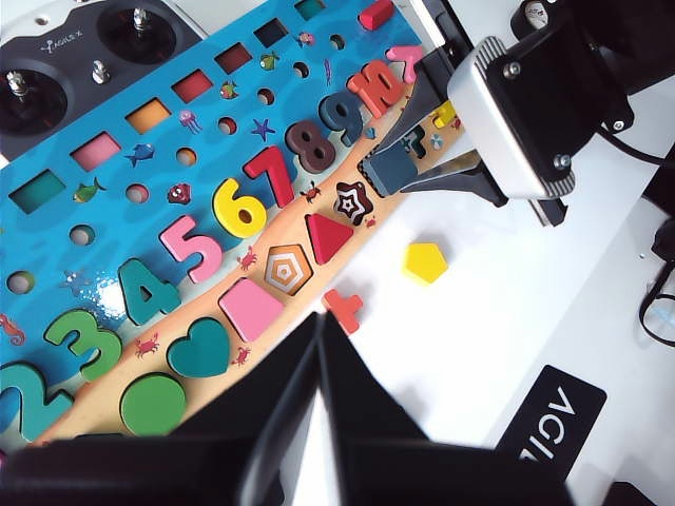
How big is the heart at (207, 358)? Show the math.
Real span ≈ 3.1 cm
Edge pixels: (186, 335), (221, 373)
Span in pixels = √((221 − 186)² + (373 − 335)²) = 52 px
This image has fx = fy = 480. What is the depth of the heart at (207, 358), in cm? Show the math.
Distance = focal length × real span / span in pixels = 480 × 3.1 / 52 = 28.6 cm
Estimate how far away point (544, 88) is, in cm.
21.1
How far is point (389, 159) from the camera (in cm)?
35.4
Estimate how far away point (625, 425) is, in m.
0.420
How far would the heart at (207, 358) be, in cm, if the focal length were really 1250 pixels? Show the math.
Distance = focal length × real span / span in pixels = 1250 × 3.1 / 52 = 74.5 cm
